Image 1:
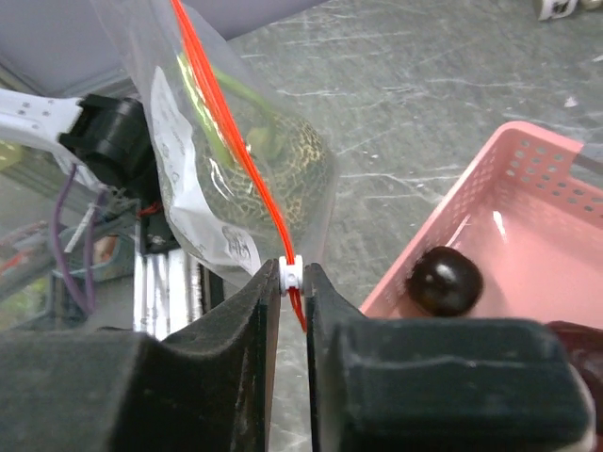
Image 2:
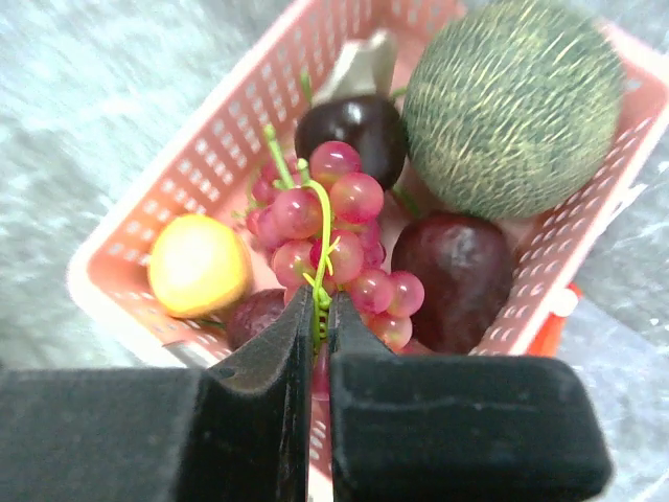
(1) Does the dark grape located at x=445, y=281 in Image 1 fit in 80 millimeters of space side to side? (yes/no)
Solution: Yes.
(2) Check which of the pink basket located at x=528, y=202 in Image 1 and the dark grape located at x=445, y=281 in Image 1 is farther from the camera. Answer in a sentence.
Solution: The pink basket is further.
